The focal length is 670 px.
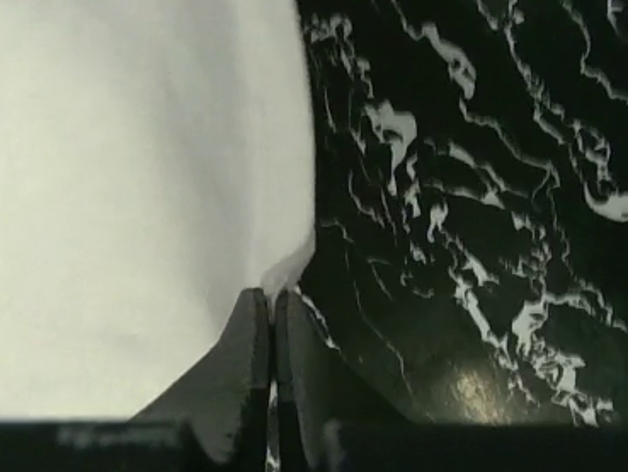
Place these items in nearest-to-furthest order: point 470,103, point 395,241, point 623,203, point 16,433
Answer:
point 16,433, point 623,203, point 470,103, point 395,241

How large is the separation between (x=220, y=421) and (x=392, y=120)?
35.5cm

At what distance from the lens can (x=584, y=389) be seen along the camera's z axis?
366mm

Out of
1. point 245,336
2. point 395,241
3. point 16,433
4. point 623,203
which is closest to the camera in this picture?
point 16,433

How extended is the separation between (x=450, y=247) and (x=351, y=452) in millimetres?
374

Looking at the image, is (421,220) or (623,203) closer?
(623,203)

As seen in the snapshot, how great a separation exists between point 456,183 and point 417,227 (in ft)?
0.119

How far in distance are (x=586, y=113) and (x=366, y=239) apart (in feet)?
0.487

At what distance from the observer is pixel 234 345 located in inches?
4.29

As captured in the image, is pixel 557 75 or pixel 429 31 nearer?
pixel 557 75

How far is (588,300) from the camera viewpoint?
362 millimetres

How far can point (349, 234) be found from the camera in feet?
1.432

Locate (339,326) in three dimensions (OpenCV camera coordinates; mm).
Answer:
(16, 59, 444)

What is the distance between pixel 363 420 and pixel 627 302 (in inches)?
12.42

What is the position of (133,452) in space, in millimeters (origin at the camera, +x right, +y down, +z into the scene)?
(-9, 11, 33)

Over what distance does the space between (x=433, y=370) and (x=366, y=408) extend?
0.339m

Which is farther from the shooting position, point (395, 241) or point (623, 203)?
point (395, 241)

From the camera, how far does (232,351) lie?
10.6 centimetres

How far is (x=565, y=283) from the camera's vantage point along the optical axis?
1.208ft

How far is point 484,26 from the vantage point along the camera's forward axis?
38.3 centimetres

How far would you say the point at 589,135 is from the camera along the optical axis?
35.7 cm

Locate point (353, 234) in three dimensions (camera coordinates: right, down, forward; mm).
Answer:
(25, -1, 435)

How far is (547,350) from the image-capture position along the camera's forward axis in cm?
37.5
